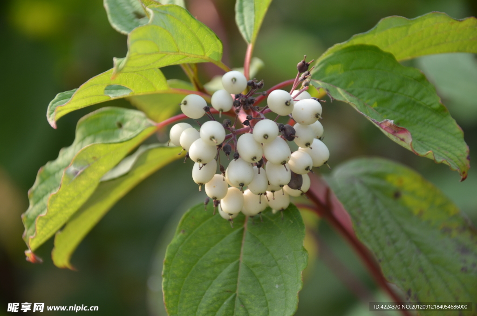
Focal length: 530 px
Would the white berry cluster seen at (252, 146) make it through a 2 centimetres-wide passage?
No.
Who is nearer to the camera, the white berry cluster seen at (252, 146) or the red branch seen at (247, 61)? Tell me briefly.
The white berry cluster.
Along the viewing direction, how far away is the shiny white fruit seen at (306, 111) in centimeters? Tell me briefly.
12.5 centimetres from the camera.
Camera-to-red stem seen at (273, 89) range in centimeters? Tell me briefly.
Around 14.1 centimetres.
